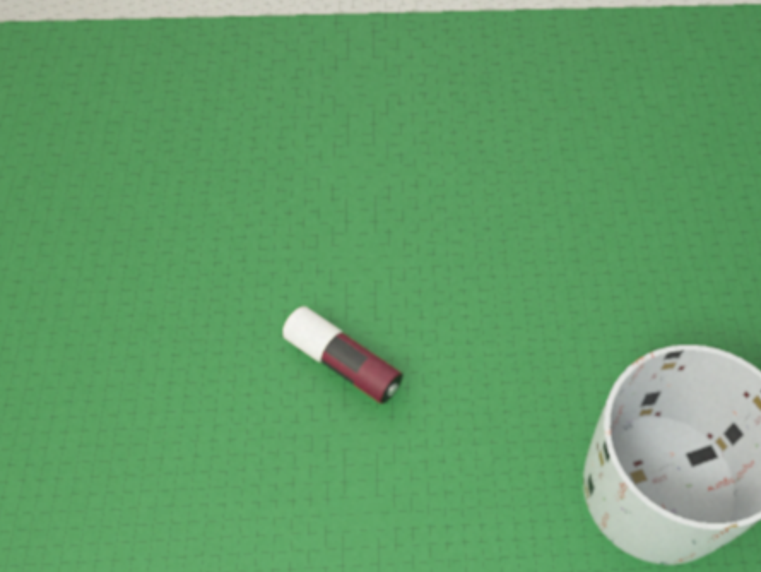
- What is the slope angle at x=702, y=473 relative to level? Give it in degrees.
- 0°.
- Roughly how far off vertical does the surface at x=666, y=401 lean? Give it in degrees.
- 3°.
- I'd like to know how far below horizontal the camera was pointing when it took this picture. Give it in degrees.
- 58°.
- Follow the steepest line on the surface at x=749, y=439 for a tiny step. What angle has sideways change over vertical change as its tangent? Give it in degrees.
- 2°.
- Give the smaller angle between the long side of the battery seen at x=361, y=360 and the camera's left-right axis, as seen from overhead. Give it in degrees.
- 39°.
